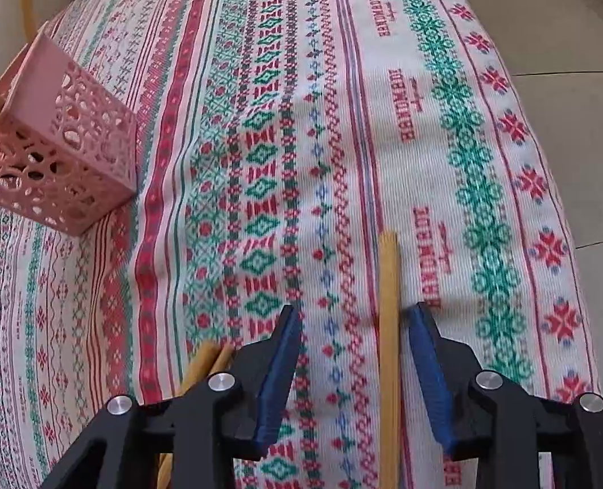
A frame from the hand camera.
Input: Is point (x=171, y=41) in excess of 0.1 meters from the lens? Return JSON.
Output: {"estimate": true}
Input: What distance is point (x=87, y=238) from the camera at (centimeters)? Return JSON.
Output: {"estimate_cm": 20.1}
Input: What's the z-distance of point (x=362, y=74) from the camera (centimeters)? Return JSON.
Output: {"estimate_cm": 15.4}
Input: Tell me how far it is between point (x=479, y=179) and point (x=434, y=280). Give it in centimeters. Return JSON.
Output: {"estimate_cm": 4.5}
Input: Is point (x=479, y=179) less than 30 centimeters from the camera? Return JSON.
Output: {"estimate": true}
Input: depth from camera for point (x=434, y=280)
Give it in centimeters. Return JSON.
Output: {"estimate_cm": 12.1}
